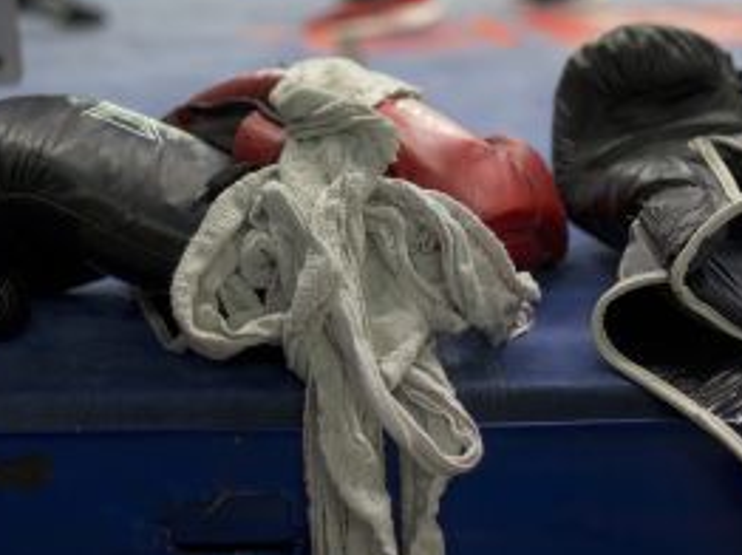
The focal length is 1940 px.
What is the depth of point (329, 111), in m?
1.187
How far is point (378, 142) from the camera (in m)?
1.187
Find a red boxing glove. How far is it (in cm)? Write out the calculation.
Pixel: (417, 159)
Edge pixels: (193, 97), (564, 210)
Size in pixels = √((564 - 193)² + (210 - 97)²) = 388 px
Physical size ≈ 25.1 cm
Distance = focal length · physical size / size in pixels = 1940 · 25.1 / 388 = 125.5 cm
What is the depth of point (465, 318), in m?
1.169
